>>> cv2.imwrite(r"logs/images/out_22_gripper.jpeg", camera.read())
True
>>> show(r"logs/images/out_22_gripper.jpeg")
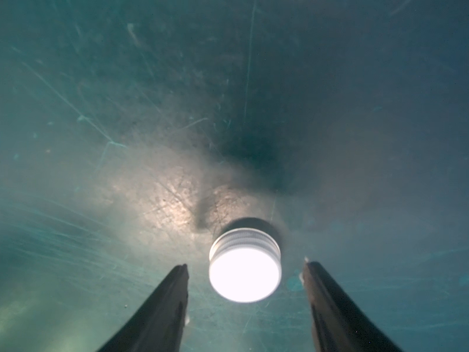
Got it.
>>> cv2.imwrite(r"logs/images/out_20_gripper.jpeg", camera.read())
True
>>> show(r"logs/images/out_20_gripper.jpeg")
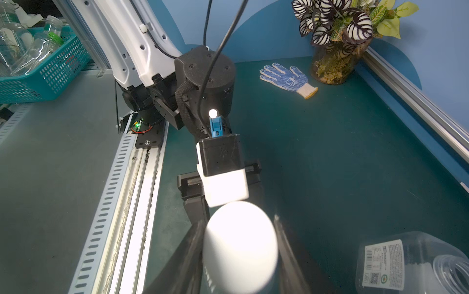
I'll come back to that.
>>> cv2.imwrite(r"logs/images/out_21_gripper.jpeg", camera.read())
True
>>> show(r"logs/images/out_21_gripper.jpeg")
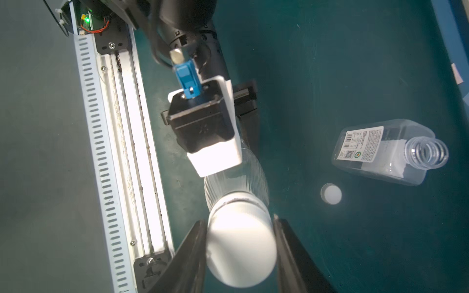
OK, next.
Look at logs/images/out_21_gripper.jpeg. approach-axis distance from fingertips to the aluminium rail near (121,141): 25.0 cm
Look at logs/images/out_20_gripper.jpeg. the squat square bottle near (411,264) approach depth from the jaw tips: 5.8 cm
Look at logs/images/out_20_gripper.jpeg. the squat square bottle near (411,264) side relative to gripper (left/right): right
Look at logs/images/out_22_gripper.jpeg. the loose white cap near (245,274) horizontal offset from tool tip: 0.4 cm left
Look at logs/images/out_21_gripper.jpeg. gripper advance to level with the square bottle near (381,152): 15.6 cm
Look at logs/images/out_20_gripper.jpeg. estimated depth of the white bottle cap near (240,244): 8.3 cm
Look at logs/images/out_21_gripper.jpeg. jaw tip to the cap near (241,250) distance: 1.0 cm
